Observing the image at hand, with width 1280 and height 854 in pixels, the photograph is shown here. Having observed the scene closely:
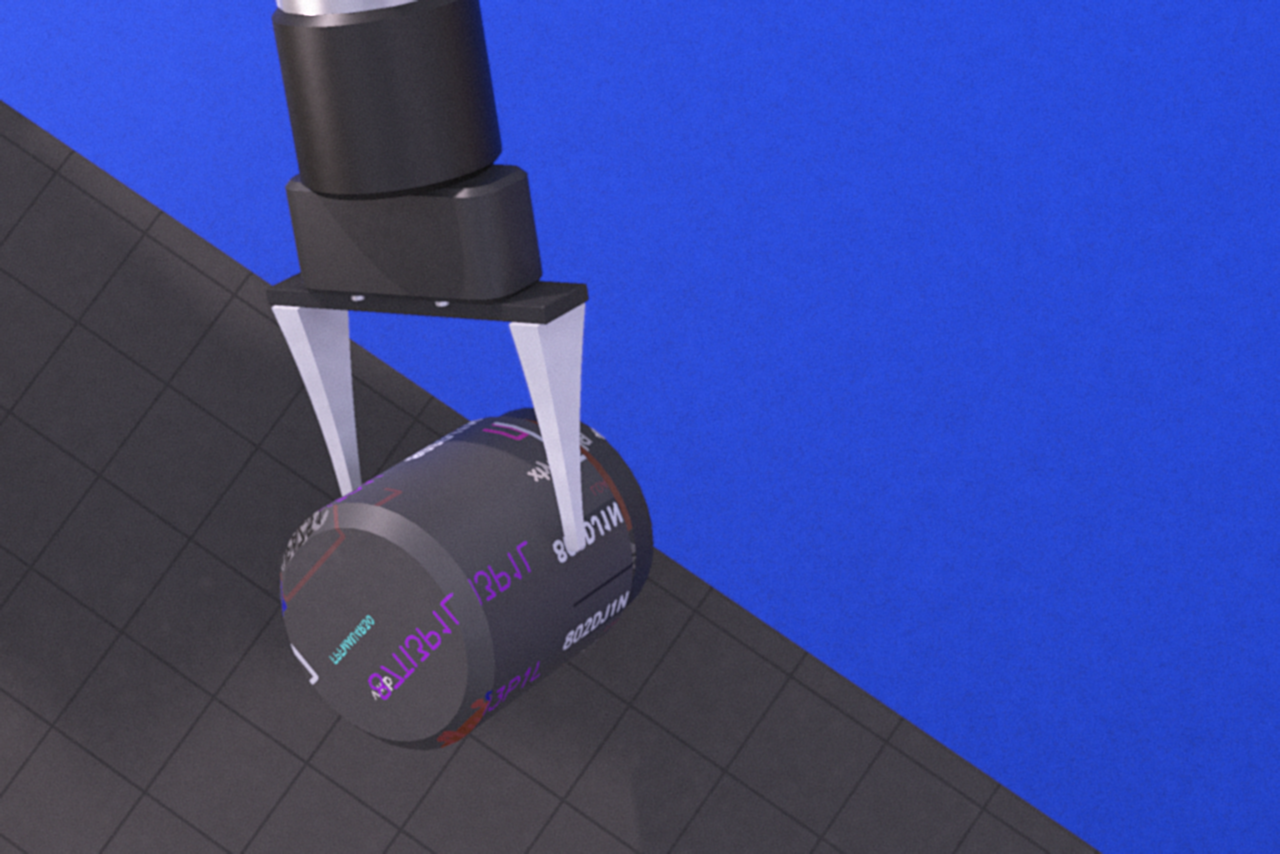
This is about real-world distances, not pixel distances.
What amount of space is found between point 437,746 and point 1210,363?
3.387ft

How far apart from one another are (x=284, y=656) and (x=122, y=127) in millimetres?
903

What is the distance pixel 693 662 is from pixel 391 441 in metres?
0.139

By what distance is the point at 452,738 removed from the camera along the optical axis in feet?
3.127

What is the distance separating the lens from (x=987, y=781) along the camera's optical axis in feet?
3.556

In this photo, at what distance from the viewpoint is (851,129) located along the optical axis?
6.317ft

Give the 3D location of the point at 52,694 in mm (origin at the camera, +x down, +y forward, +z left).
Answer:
(97, 1094, 214)

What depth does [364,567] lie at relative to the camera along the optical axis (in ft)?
3.090

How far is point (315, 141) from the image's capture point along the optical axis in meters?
0.918

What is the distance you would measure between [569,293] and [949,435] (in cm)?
97.9

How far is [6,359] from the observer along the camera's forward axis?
3.680ft

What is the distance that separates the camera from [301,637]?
3.179 ft

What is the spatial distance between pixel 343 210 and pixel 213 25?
1.036 m

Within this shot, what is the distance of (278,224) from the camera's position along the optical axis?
1916 millimetres

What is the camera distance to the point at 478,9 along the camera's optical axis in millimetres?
924

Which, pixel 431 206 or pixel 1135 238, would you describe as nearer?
pixel 431 206

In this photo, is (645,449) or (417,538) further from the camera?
(645,449)

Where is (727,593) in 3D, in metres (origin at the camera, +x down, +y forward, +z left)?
(0.103, 1.862, -0.054)

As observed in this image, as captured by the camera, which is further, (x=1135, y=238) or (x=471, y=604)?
(x=1135, y=238)

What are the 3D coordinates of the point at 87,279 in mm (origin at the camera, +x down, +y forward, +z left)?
(-55, 1128, 207)

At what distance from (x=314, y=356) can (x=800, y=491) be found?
0.919 meters
